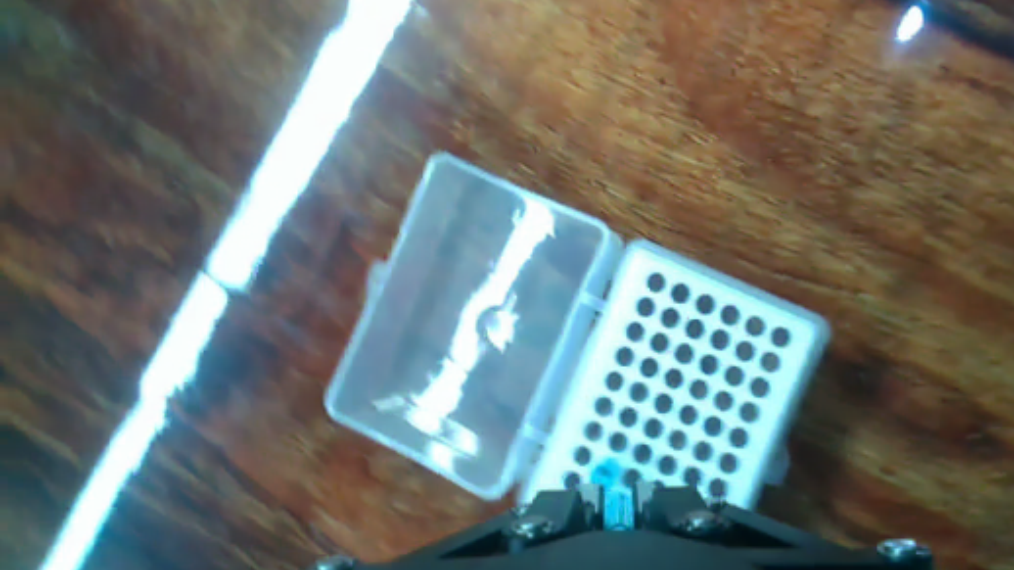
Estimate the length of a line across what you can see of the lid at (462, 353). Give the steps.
Actual size ≈ 13.3 cm
Endpoints: (416, 459), (532, 193)
Apparent size = √((532 - 416)² + (459 - 193)²) = 290 px
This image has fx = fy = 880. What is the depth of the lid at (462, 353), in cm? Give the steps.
Distance = focal length · actual size / apparent size = 880 · 13.3 / 290 = 40.4 cm
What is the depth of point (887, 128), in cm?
39.2
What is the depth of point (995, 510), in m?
0.379
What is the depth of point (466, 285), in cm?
40.8
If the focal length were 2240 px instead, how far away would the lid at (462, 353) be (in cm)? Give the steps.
Distance = focal length · actual size / apparent size = 2240 · 13.3 / 290 = 102.7 cm
